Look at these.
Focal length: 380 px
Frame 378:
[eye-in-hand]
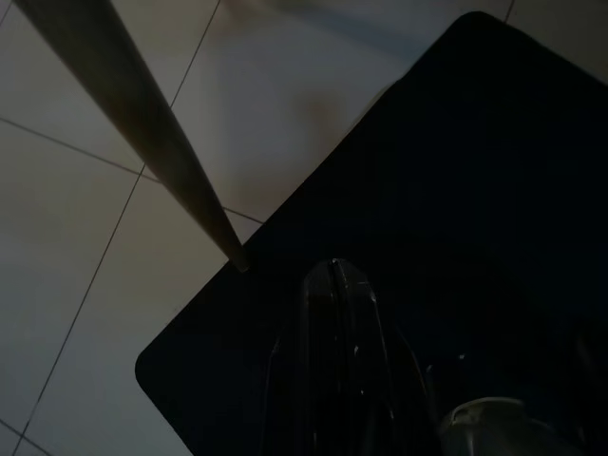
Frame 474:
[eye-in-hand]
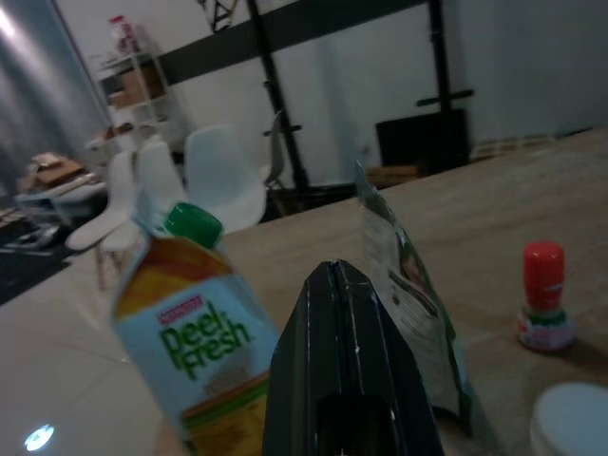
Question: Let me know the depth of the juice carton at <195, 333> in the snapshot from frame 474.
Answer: 182 millimeters.

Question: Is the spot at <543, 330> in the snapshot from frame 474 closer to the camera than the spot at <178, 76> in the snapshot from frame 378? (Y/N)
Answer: Y.

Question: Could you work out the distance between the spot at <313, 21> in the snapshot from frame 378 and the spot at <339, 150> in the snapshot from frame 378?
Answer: 321 millimeters.

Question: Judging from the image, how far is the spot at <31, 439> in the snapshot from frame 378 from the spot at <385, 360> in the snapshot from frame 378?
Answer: 955 millimeters.

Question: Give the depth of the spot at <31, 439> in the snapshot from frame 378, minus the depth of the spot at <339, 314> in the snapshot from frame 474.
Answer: 662 millimeters.

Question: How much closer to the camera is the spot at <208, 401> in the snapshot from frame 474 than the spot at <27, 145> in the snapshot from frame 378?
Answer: 710 millimeters.

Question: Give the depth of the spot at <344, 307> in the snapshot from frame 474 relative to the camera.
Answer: 82 millimeters.

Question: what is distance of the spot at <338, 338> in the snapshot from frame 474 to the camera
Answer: 75 millimeters.

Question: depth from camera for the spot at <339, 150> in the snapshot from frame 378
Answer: 759 millimeters.

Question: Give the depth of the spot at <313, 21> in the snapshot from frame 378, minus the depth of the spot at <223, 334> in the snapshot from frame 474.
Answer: 653 millimeters.

